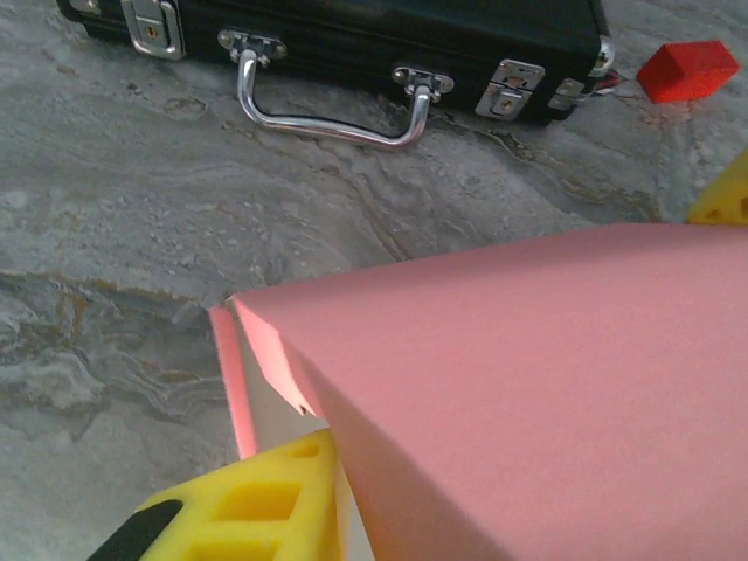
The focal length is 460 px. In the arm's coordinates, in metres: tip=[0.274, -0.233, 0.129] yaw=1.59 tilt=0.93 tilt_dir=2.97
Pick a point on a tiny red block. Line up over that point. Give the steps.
Tiny red block: at (690, 70)
Going straight down, the gripper lands at: (318, 481)
Gap right in the picture ~ 0.241 m
Gap up in the picture ~ 0.267 m
Picture right, in the arm's axes = (cos(yaw), sin(yaw)) = (cos(1.59), sin(1.59)) = (-0.019, 1.000)
Picture up, in the arm's axes = (-sin(yaw), cos(yaw)) = (-1.000, -0.019)
Move = gap right * picture right + gap up * picture up = 0.241 * (-0.019, 1.000) + 0.267 * (-1.000, -0.019) = (-0.272, 0.236) m
Target = tip + move = (0.274, -0.233) + (-0.272, 0.236) = (0.002, 0.003) m
Length of the move = sqrt((-0.272)**2 + 0.236**2) = 0.360 m
Already lined up (within 0.02 m)? 0.360 >= 0.02, so no
